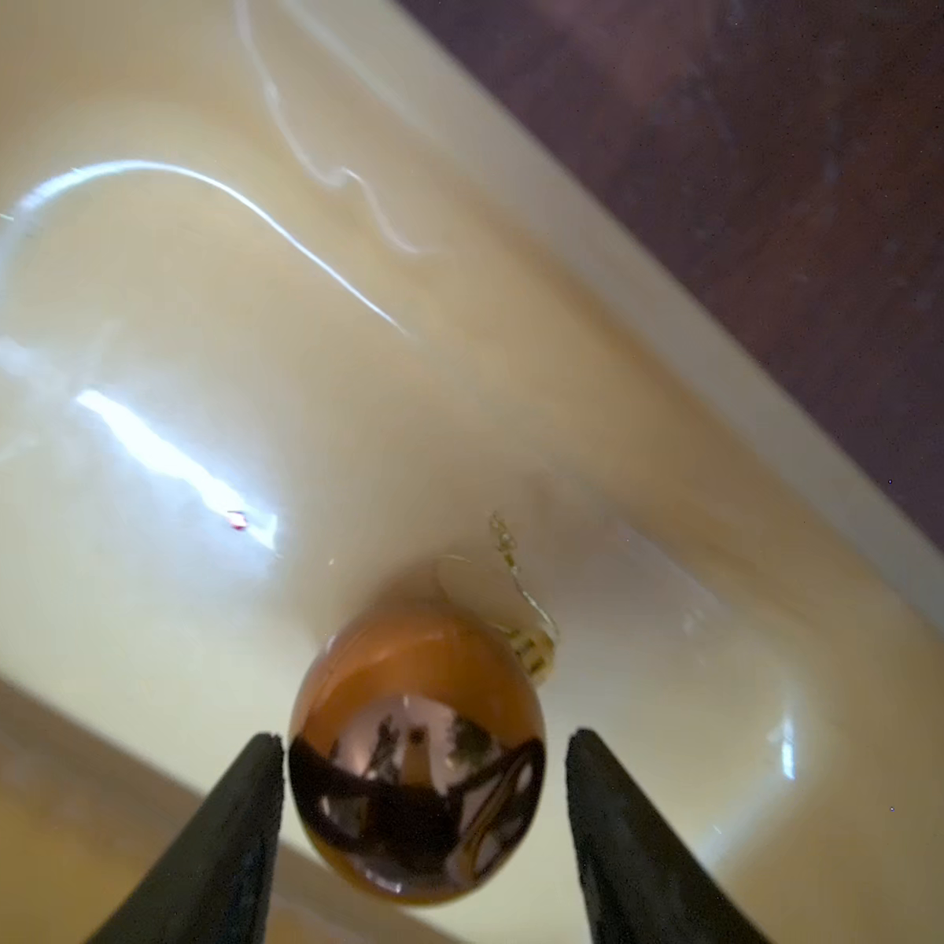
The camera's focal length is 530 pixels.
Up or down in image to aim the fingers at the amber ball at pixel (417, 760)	up
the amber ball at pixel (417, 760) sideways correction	0.1 inches to the left
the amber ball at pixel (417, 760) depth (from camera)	3.3 inches
